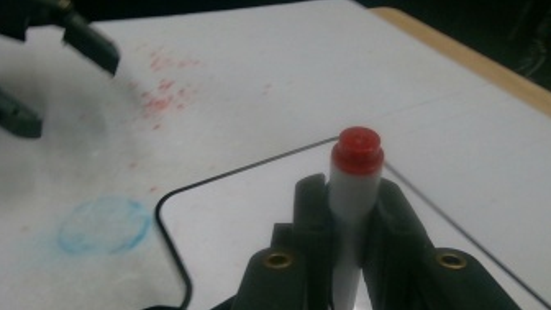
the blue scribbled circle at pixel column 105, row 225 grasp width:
2 in
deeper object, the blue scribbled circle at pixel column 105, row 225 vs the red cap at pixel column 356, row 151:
the blue scribbled circle
